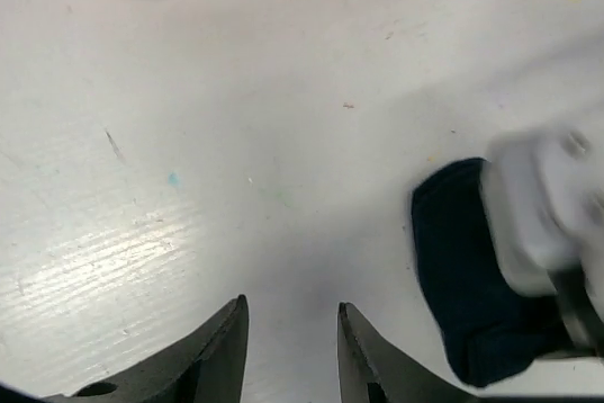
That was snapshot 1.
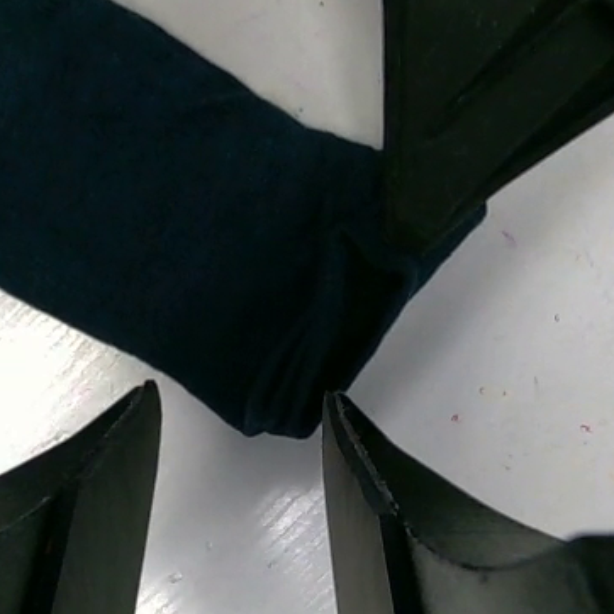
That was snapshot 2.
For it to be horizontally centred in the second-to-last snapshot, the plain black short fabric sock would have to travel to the left.
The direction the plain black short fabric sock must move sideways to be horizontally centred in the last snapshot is right.
